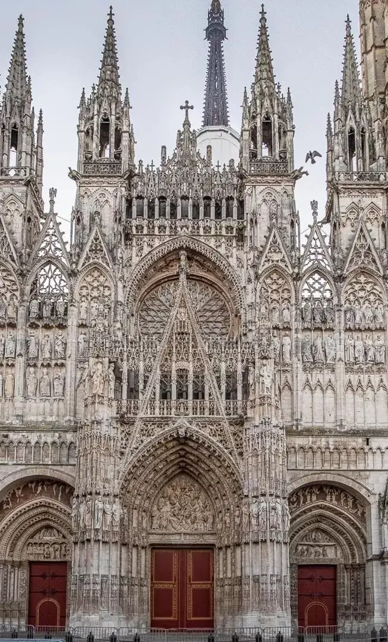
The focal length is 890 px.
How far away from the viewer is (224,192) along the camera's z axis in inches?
1373

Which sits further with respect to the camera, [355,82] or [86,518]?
[355,82]

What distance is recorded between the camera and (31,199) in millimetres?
34875

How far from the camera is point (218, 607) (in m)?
29.8

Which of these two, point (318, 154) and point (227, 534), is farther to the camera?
point (318, 154)

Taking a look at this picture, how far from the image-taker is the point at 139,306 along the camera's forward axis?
112ft

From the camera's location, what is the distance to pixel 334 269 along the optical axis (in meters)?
33.4

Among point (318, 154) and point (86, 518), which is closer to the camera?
point (86, 518)

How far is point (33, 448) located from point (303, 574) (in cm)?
1048

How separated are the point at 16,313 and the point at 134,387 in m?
5.54

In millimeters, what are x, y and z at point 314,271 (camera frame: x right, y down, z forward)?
(4535, -1865, 33469)

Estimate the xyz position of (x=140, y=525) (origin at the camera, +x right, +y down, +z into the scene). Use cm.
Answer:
(-181, 694, 3019)

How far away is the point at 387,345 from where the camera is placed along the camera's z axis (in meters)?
32.6

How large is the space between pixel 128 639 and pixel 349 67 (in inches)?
939

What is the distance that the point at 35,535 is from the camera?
3172 cm

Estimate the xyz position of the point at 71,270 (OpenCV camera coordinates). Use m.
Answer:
(-4.58, -1.89, 33.12)

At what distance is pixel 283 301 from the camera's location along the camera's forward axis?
33125 mm

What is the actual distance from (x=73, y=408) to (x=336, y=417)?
9.36 m

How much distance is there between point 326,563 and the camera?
3131cm

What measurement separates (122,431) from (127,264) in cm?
698

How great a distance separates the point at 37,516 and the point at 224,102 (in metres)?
33.9
